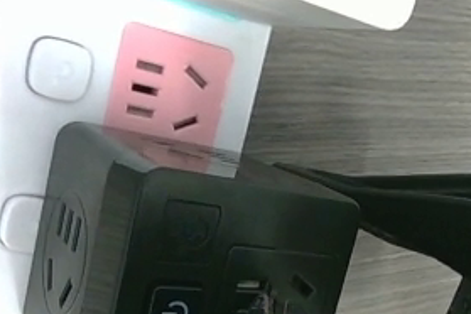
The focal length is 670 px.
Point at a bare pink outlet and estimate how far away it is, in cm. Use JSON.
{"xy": [171, 80], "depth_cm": 18.5}
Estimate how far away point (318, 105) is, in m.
0.250
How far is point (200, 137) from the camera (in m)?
0.195
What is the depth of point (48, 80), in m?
0.167
